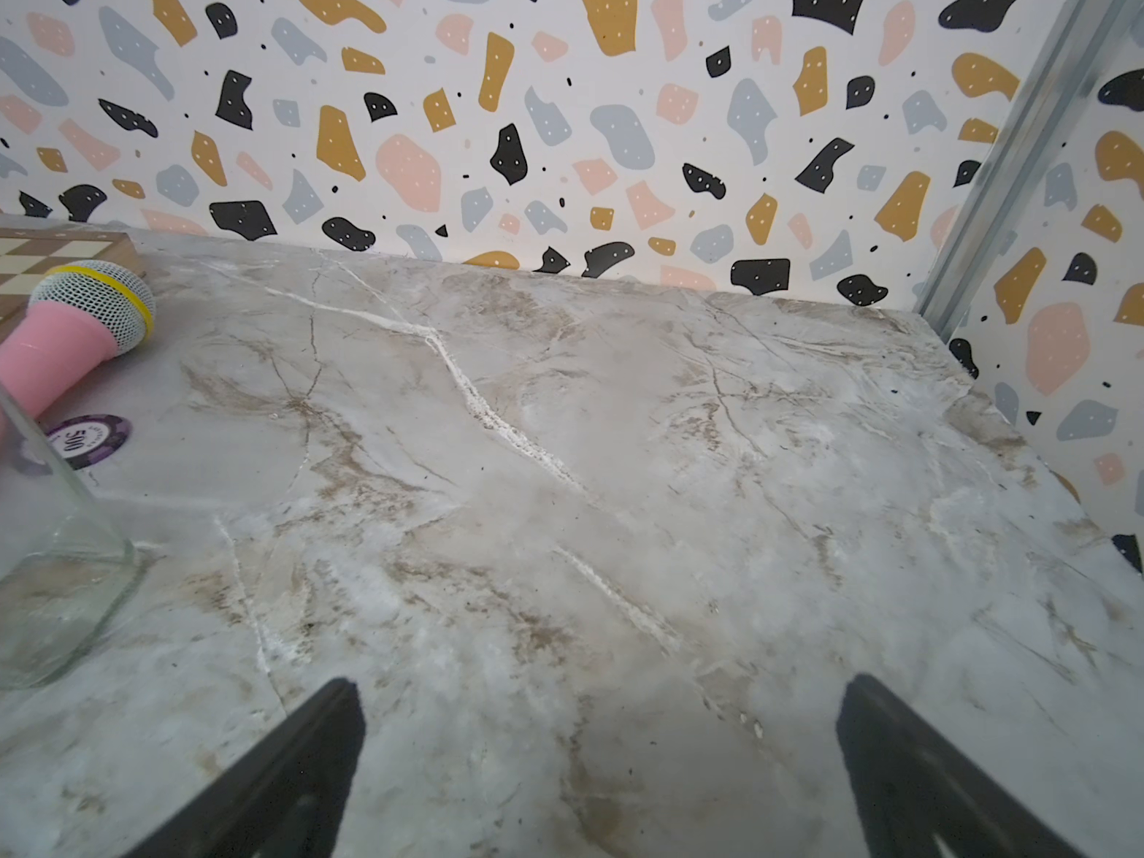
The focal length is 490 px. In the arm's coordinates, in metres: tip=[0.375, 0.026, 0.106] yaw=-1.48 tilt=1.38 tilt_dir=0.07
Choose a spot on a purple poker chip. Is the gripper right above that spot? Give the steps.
Purple poker chip: at (87, 440)
Going straight down, the gripper lands at: (579, 854)
Gap right in the picture ≈ -0.259 m
Gap up in the picture ≈ 0.148 m
Picture right, in the arm's axes = (cos(yaw), sin(yaw)) = (cos(-1.48), sin(-1.48)) = (0.091, -0.996)
Picture up, in the arm's axes = (-sin(yaw), cos(yaw)) = (0.996, 0.091)
Move = gap right · picture right + gap up · picture up = -0.259 · (0.091, -0.996) + 0.148 · (0.996, 0.091) = (0.124, 0.271) m
Goal = tip + move = (0.375, 0.026) + (0.124, 0.271) = (0.499, 0.297) m
Length of the move = √(0.124² + 0.271²) = 0.298 m
Lined up (within 0.02 m)? 0.298 ≥ 0.02, so no
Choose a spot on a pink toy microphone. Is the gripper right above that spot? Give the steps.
Pink toy microphone: at (63, 328)
Going straight down, the gripper lands at: (579, 854)
Gap right in the picture ≈ -0.288 m
Gap up in the picture ≈ 0.191 m
Picture right, in the arm's axes = (cos(yaw), sin(yaw)) = (cos(-1.48), sin(-1.48)) = (0.091, -0.996)
Picture up, in the arm's axes = (-sin(yaw), cos(yaw)) = (0.996, 0.091)
Move = gap right · picture right + gap up · picture up = -0.288 · (0.091, -0.996) + 0.191 · (0.996, 0.091) = (0.164, 0.304) m
Goal = tip + move = (0.375, 0.026) + (0.164, 0.304) = (0.539, 0.330) m
Length of the move = √(0.164² + 0.304²) = 0.345 m
Lined up (within 0.02 m)? 0.345 ≥ 0.02, so no
